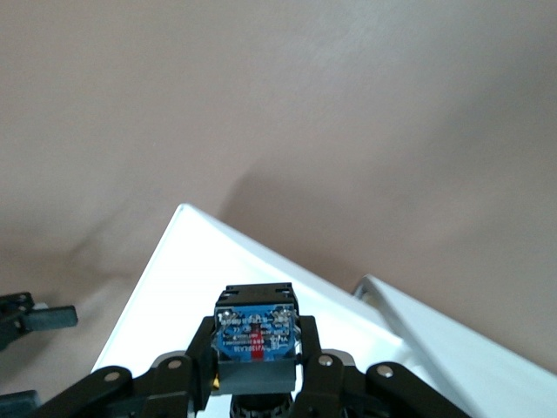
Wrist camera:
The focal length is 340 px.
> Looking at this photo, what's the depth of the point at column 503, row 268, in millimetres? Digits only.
369
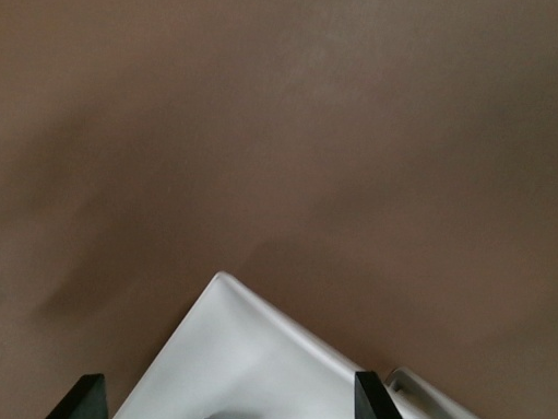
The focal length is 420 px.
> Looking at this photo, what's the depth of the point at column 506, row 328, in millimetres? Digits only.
408
